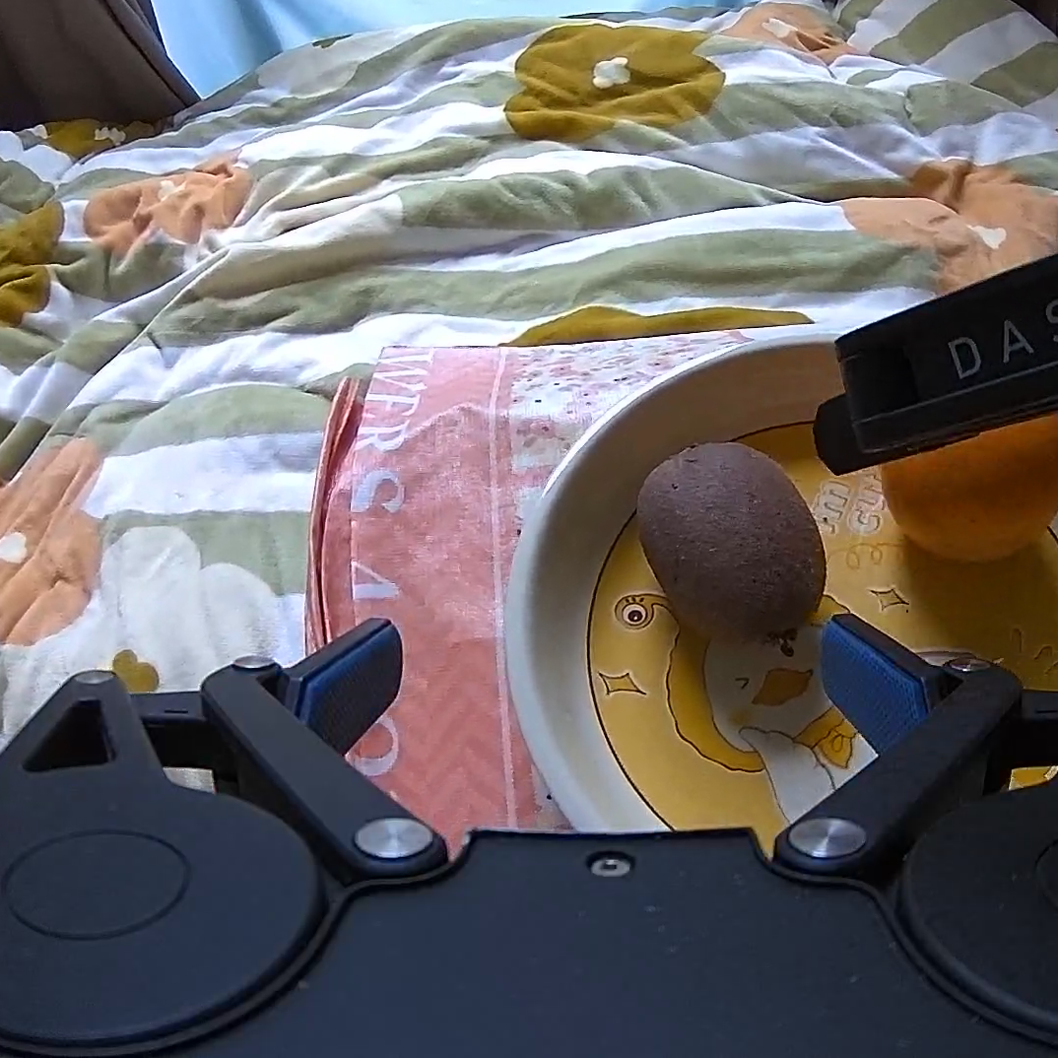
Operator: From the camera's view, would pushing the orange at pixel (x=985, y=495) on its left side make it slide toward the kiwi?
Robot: no
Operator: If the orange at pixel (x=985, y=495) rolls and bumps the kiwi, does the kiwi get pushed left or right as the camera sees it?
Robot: left
